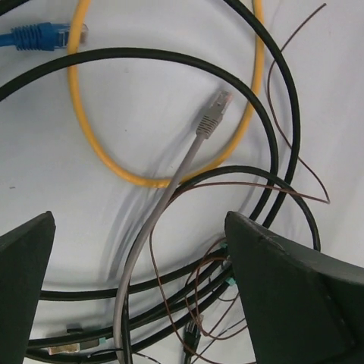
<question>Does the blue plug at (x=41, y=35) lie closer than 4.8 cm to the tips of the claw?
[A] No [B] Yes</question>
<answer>[A]</answer>
